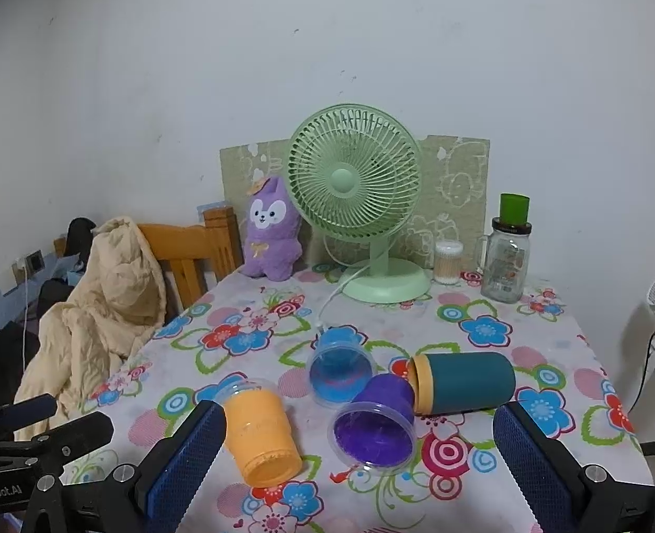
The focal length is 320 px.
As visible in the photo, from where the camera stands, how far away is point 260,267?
0.673m

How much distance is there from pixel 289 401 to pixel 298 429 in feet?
0.150

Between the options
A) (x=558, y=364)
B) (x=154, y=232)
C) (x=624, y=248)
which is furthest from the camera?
(x=154, y=232)

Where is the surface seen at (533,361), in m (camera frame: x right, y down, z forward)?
(0.275, 0.120, 0.353)

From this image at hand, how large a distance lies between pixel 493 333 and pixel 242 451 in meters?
0.378

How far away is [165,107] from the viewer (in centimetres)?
71.4

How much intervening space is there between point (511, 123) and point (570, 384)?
0.489 meters

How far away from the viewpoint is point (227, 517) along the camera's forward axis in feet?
0.672

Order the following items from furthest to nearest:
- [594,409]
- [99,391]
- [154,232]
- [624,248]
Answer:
[154,232] > [624,248] > [99,391] > [594,409]

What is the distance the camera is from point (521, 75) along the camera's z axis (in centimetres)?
47.2

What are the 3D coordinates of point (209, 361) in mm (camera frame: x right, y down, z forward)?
(-172, 130, 425)

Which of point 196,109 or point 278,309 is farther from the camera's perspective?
point 196,109

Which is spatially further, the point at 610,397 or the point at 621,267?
the point at 621,267

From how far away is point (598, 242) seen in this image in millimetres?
526

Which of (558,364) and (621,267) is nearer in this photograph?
(558,364)

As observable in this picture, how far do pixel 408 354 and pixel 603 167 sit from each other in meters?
0.585

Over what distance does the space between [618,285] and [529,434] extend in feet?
2.531

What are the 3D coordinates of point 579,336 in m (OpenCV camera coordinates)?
(0.397, 0.097, 0.386)

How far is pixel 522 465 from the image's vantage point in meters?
0.071

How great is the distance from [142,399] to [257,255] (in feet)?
1.242

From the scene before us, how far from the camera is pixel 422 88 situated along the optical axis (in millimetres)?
549

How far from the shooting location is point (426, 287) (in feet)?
1.874

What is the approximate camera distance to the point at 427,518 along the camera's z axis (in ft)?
0.624
